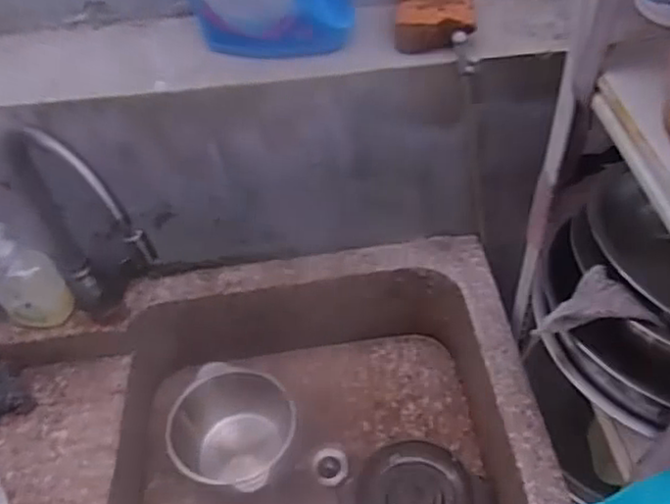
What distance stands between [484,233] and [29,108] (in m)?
0.655

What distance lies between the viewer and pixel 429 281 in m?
0.990

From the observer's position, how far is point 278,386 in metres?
1.011

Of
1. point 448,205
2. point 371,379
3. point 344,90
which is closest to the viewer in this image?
point 344,90

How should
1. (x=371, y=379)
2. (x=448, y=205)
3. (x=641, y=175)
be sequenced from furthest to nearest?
1. (x=371, y=379)
2. (x=448, y=205)
3. (x=641, y=175)

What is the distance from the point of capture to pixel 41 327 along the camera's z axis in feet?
3.180

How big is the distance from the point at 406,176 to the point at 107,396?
1.756ft

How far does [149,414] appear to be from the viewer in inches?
41.19

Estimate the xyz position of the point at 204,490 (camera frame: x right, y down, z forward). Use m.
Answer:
(-0.194, 0.357, 0.987)

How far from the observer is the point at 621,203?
0.658m

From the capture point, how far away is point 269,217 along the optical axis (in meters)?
0.962

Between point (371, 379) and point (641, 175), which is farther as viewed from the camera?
point (371, 379)

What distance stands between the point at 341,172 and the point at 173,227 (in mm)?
262

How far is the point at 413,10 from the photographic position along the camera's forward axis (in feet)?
2.545

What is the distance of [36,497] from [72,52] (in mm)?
560

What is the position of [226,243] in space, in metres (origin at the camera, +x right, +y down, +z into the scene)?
(-0.162, -0.012, 1.001)

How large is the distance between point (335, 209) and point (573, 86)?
1.369ft

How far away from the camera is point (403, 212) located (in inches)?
38.07

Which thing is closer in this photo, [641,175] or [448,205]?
[641,175]

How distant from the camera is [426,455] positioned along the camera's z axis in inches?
37.86

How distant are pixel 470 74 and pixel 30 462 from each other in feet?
2.493

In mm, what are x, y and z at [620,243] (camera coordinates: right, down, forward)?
(297, -9, 663)

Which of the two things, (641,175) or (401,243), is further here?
(401,243)
